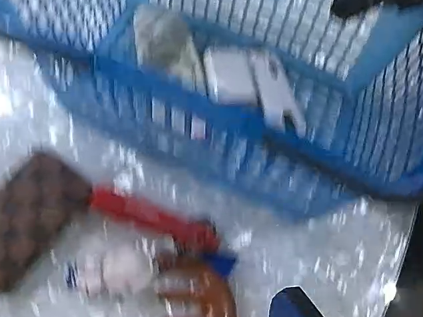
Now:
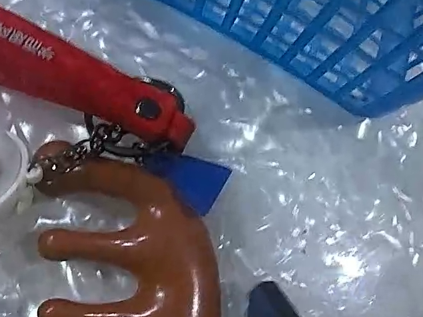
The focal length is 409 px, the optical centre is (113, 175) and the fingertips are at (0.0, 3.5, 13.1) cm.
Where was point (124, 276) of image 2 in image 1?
[195, 307]
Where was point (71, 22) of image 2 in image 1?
[157, 184]
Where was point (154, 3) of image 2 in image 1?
[197, 171]
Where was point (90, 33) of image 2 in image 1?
[167, 190]
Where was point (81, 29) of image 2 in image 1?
[162, 189]
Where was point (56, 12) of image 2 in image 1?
[148, 178]
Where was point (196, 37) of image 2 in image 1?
[219, 188]
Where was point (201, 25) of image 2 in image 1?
[221, 181]
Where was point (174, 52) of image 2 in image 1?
[208, 198]
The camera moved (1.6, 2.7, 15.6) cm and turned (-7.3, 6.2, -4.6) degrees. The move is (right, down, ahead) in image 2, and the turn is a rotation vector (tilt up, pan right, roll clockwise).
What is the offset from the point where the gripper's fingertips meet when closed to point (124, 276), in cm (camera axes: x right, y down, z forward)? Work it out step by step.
Match in image 1: (195, 307)
Lens distortion: too large to triangulate
Depth by eye ≈ 12.0 cm
Right of the camera = (x − centre x) × depth ÷ focal length = (124 − 113) × 12.0 ÷ 409 = 0.3 cm
Down from the camera = (y − centre y) × depth ÷ focal length = (276 − 175) × 12.0 ÷ 409 = 3.0 cm
Offset = (right, down, depth) − fingertips = (0.3, 3.0, 12.0) − (0.0, 3.5, 13.1) = (0.3, -0.5, -1.1) cm
Would closing now pinch that exact spot? yes
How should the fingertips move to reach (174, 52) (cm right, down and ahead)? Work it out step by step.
Match in image 1: (208, 198)
Lens distortion: small
With the camera's turn undone = (208, 198) rotated by (7.3, -6.2, 4.6) degrees = (162, 152)
Parallax in y = 152 − 52 = 100 px
Pixels from centre = 152 − 175 = -23 px
Depth = (focal length × move down − pixels from centre × move ahead) ÷ parallax = (409 × 2.7 − (-23) × 15.6) ÷ 100 = (1104.3 − (-358.8)) ÷ 100 = 1463.1 ÷ 100 = 14.6 cm
Right of the camera ≈ 2.3 cm
Down from the camera ≈ -4.6 cm
Offset = (right, down, depth) − fingertips = (2.3, -4.6, 14.6) − (0.0, 3.5, 13.1) = (2.3, -8.1, 1.5) cm
Would closing now pinch that exact spot? no
